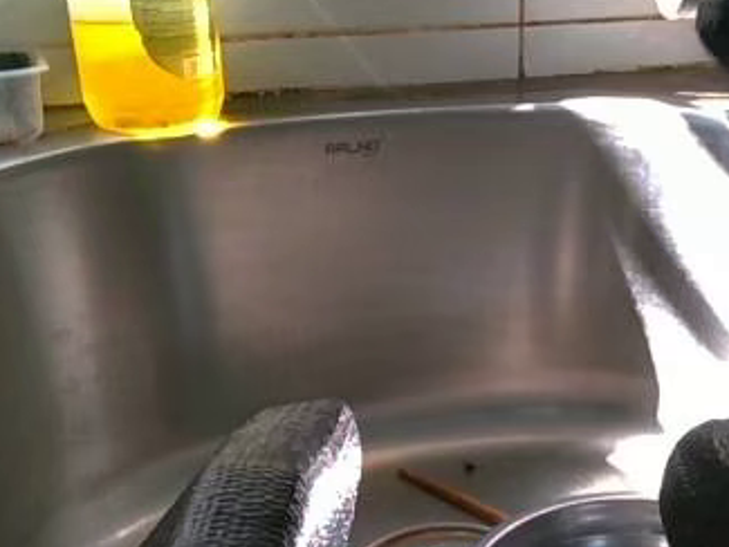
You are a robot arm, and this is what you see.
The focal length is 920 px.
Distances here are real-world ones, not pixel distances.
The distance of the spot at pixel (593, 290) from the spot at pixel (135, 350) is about 26 centimetres.
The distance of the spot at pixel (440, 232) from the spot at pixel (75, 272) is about 19 centimetres.
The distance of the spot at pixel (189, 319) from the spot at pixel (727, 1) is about 35 centimetres.
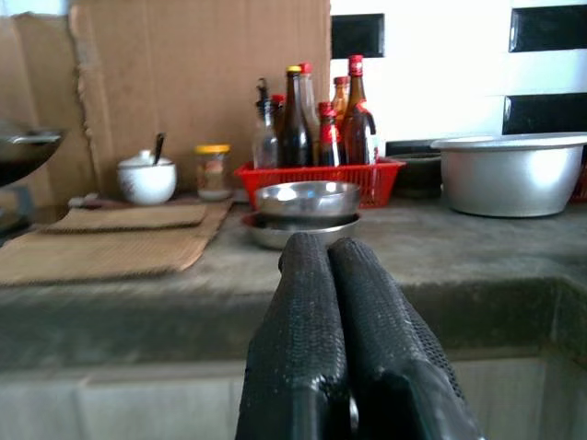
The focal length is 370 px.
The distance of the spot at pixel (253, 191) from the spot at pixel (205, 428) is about 39 centimetres.
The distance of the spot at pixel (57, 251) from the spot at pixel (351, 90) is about 54 centimetres.
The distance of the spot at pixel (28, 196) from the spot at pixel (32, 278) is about 42 centimetres.
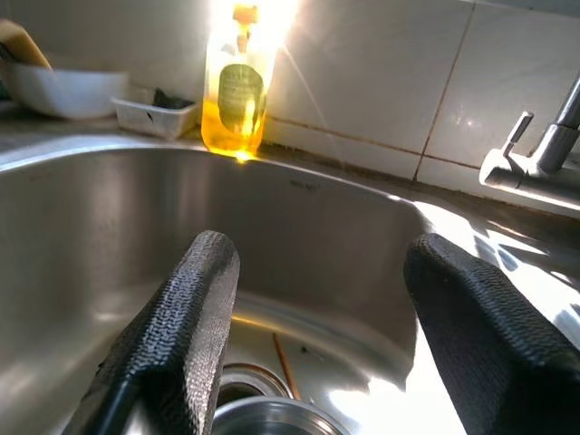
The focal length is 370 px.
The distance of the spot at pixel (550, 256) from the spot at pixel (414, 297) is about 30 centimetres.
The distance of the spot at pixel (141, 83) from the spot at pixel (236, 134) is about 17 centimetres.
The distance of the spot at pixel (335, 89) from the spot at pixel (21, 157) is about 31 centimetres.
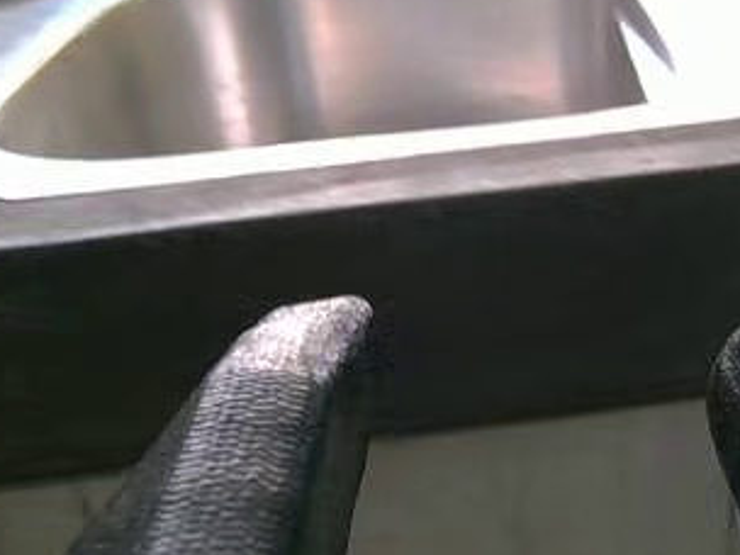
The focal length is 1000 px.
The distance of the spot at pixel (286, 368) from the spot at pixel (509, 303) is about 22 centimetres.
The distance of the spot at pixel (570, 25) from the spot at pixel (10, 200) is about 53 centimetres.
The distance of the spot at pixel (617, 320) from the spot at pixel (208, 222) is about 12 centimetres.
